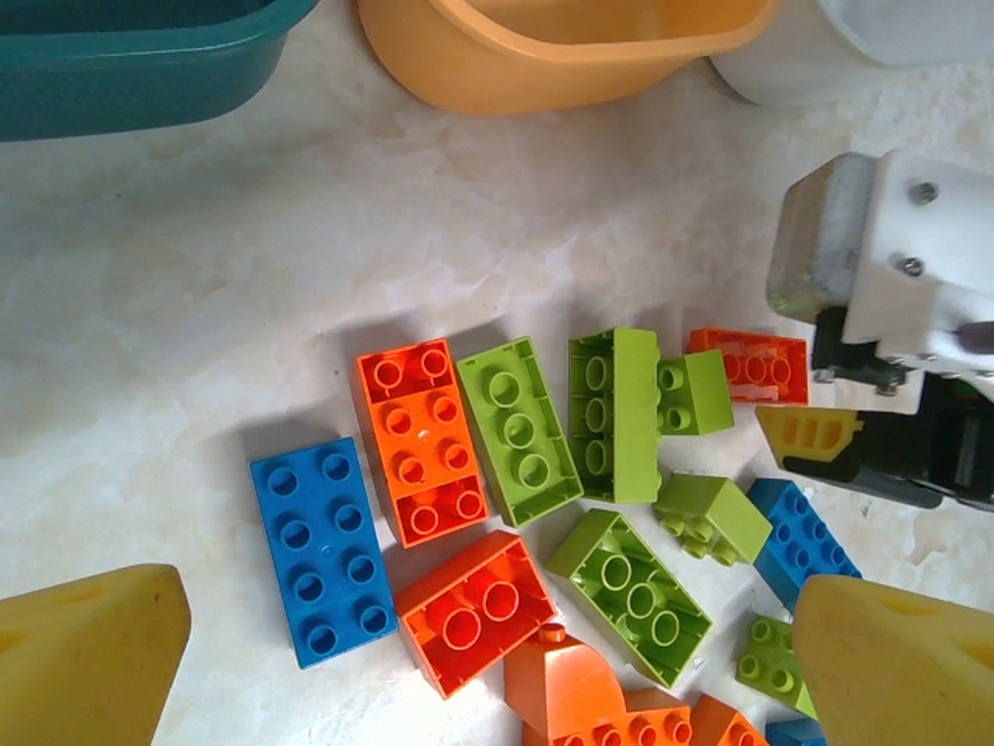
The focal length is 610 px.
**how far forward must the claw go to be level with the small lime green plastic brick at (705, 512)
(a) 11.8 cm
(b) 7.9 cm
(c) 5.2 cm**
a

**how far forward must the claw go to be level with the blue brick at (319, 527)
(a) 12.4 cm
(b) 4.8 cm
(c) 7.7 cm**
c

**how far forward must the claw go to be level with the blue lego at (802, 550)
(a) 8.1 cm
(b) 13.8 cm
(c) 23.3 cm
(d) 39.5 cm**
b

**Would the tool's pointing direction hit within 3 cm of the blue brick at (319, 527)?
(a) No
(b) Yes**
a

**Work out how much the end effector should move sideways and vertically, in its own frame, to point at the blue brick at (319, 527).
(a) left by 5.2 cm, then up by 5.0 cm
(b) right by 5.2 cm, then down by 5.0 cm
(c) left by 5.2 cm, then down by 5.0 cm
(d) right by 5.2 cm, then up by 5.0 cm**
c

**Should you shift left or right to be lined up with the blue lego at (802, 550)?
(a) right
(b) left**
a

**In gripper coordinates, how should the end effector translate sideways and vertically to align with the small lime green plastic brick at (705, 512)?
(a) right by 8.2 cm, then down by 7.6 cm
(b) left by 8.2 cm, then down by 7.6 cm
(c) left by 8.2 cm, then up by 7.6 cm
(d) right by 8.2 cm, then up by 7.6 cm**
a

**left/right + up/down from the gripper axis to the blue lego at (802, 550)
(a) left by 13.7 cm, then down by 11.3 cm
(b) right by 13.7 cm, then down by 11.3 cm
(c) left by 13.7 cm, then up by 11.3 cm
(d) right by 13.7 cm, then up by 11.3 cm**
b

